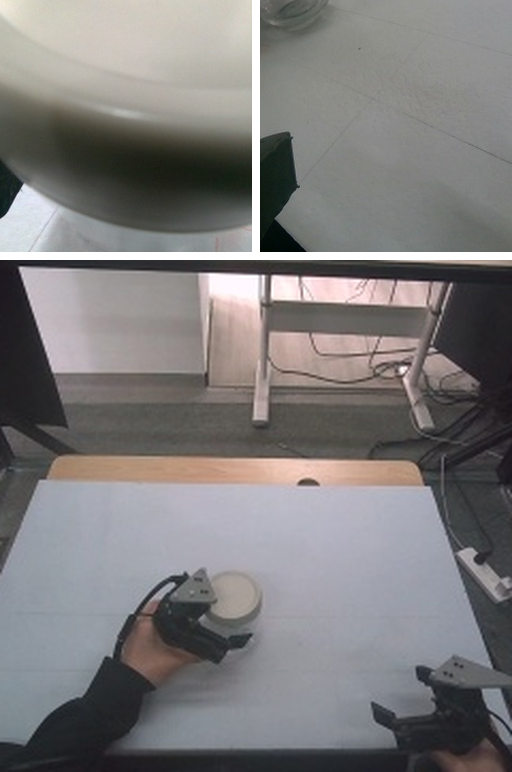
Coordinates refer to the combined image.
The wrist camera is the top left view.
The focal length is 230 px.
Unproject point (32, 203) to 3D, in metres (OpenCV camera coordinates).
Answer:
(-0.055, 0.045, 0.132)

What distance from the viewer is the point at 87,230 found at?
0.11 meters

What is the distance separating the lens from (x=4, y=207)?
7.8cm

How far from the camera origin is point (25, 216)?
12.8cm

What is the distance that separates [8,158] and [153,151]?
1.93 inches

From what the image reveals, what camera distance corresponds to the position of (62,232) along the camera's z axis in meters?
0.12

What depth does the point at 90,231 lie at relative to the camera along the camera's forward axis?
10.6 cm

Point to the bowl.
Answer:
[140, 117]

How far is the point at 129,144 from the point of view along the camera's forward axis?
63 millimetres

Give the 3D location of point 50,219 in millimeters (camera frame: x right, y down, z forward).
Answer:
(-43, 53, 128)

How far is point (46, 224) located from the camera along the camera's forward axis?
127 mm

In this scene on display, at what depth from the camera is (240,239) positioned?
0.13m
